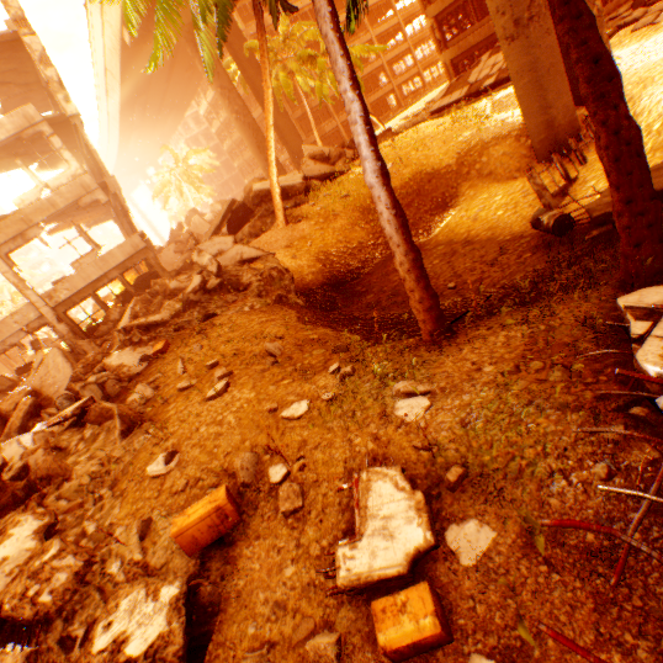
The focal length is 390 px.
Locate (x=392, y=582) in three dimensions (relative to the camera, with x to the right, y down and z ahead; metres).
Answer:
(0.53, 2.18, 3.41)

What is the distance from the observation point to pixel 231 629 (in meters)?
3.91

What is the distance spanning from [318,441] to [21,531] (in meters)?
5.20

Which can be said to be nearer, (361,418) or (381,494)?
(381,494)

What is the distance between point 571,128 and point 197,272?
15.2 m

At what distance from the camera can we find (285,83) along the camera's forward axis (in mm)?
30882

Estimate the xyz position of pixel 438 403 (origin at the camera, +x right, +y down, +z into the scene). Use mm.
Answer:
(1329, 900, 4904)

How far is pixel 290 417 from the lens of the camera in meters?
5.94

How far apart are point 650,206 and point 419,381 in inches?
139

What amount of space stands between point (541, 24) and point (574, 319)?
13.1m

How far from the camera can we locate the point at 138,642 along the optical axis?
3.71m

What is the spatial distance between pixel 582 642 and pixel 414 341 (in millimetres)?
4818

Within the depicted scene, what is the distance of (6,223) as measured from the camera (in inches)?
630

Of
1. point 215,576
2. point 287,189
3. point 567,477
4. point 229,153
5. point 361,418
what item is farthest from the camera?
point 229,153

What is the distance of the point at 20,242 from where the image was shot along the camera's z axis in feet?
53.8

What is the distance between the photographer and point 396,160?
65.2 ft

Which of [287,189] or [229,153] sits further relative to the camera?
[229,153]

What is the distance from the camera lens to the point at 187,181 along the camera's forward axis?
48.0 meters

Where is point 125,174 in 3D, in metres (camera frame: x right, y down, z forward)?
(-35.02, -26.64, 67.13)

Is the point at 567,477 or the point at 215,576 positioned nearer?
the point at 567,477

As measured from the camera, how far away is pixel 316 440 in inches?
210

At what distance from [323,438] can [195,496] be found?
209cm

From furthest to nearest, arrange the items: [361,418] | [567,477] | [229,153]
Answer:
[229,153]
[361,418]
[567,477]
